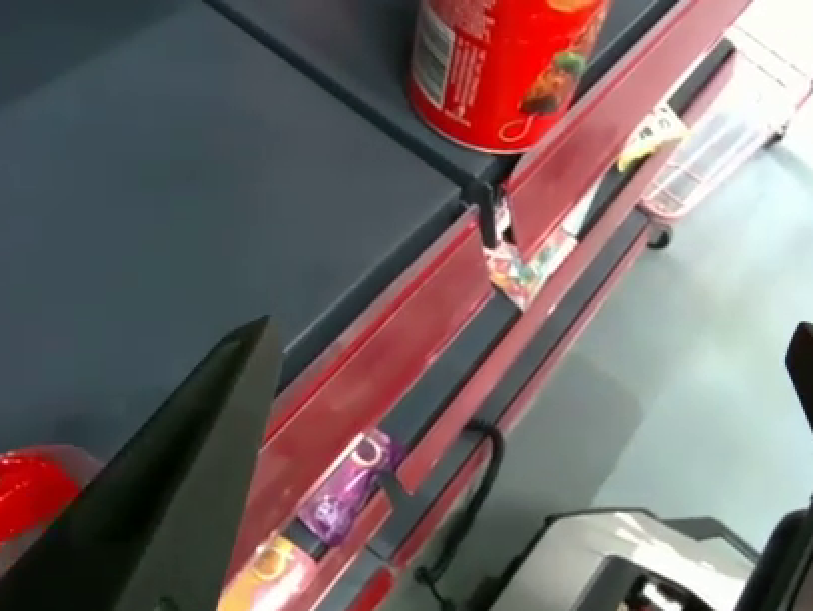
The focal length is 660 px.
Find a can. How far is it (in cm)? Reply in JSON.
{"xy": [501, 51], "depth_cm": 21.9}
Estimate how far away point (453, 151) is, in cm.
25.9
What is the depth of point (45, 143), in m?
0.224
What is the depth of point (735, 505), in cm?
131.4
